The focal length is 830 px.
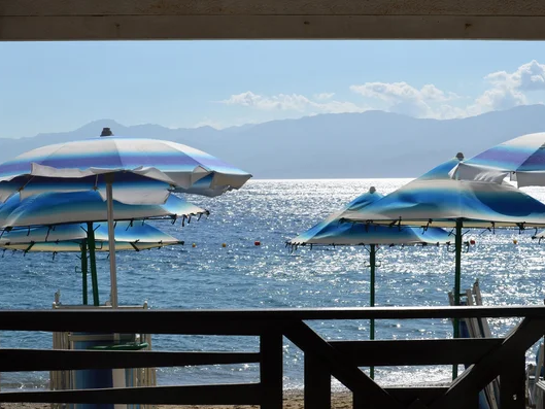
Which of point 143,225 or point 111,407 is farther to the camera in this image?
point 143,225

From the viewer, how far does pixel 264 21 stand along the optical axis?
2.85 metres

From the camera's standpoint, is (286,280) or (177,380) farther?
(286,280)

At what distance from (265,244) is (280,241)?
186 centimetres

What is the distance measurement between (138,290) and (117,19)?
28.0 metres

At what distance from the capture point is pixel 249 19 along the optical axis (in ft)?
9.33

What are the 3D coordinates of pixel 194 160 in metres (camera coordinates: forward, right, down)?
(4.86, -0.46, -0.26)

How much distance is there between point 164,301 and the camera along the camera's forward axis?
2721 centimetres

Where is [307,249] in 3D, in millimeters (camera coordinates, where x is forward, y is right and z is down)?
(43349, 1834, 2373)

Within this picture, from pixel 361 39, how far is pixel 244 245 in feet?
139

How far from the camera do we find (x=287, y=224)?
58.5 metres

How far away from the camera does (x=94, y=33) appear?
2843mm

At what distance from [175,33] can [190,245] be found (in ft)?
143

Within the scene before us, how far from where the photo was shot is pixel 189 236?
171 ft

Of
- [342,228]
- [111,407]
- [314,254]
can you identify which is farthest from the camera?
[314,254]

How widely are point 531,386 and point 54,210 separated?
3.64 metres

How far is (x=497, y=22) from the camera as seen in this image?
2.87 metres

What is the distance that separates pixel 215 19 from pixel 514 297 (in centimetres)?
2678

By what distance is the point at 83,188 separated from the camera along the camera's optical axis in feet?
16.6

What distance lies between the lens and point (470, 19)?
9.39ft

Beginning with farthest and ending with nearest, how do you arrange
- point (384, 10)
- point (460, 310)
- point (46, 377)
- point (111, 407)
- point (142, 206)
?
point (46, 377), point (142, 206), point (111, 407), point (384, 10), point (460, 310)

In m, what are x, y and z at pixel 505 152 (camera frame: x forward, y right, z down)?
(5.13, 1.45, -0.32)

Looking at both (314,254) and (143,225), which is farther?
(314,254)
